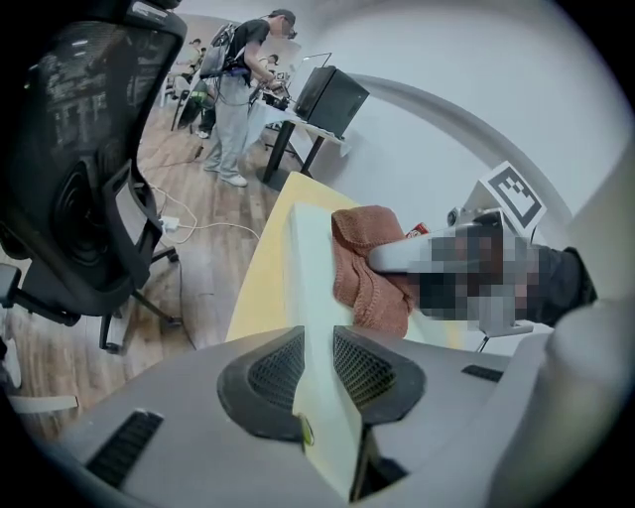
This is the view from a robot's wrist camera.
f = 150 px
Q1. How much distance separates the camera from the point at <302, 290>?
1) 0.126 meters 2) 0.202 meters 3) 0.325 meters 4) 0.079 meters
A1. 1

Q2. depth of the point at <366, 192> relative to the point at <266, 255>, how much more
1) 1.115 meters 2) 0.373 meters 3) 0.537 meters 4) 0.774 meters
A2. 1

Q3. How long would a straight line from the cloth seen at <380, 302> to the board seen at <317, 326> be?
1) 0.029 meters 2) 0.056 meters
A3. 2

Q4. How far is the board seen at <317, 326> from me, looking through this camera?
1) 0.026 meters 2) 0.056 meters 3) 0.249 meters 4) 0.118 meters
A4. 4

Q5. need distance the point at <210, 311> to the point at <366, 192>
1) 1.494 meters 2) 3.098 meters
A5. 1

Q6. Between the point at <356, 330> and the point at <210, 311>, which is nearer the lens?
1) the point at <210, 311> 2) the point at <356, 330>
A6. 2

Q7. In this picture, how far from the camera is the cloth seen at <380, 302>?
1) 0.022 meters 2) 0.067 meters 3) 0.039 meters 4) 0.115 meters
A7. 4

